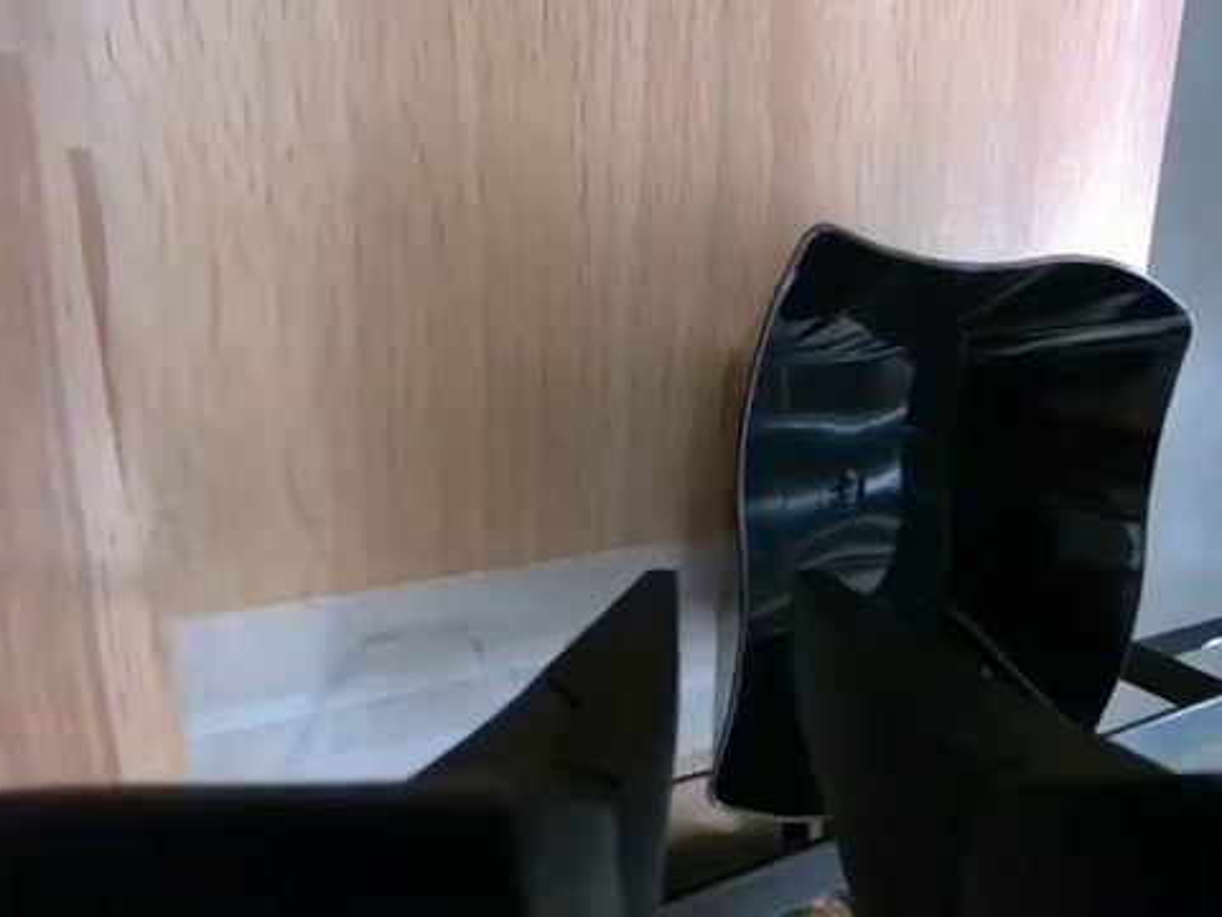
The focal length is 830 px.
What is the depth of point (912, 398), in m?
0.144
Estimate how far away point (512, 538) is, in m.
0.129
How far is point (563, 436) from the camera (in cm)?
13.0
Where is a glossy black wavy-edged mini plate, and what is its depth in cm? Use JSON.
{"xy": [973, 485], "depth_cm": 15.0}
